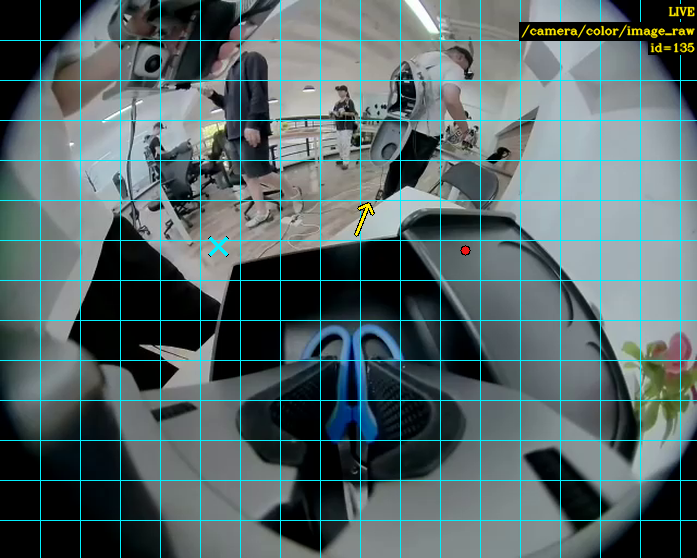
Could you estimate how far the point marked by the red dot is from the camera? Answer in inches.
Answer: That's 3.7 inches.
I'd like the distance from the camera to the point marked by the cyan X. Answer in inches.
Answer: The camera is 52.4 inches from the point marked by the cyan X.
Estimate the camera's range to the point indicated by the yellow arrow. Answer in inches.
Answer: 74.6 inches or so.
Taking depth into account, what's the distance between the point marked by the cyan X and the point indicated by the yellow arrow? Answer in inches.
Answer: Roughly 67.2 inches.
